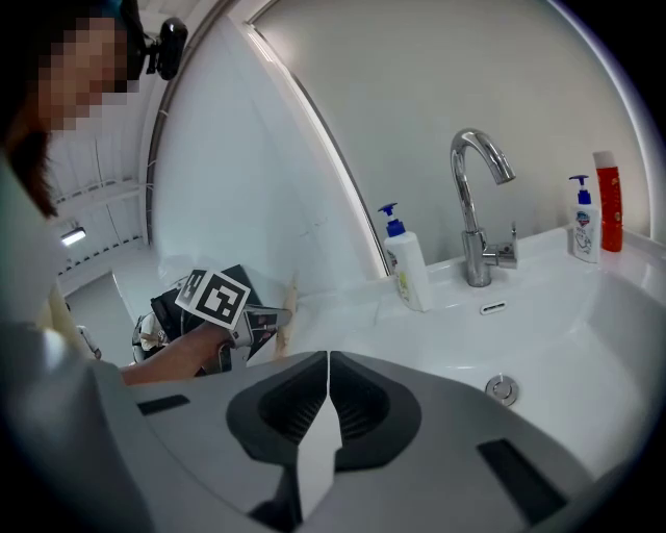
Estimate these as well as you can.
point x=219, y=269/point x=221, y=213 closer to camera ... point x=221, y=213
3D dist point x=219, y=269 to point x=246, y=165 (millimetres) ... 602
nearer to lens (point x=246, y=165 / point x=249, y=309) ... point x=249, y=309
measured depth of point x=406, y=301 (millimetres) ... 290
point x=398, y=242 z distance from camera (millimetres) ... 244
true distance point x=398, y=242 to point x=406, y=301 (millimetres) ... 123
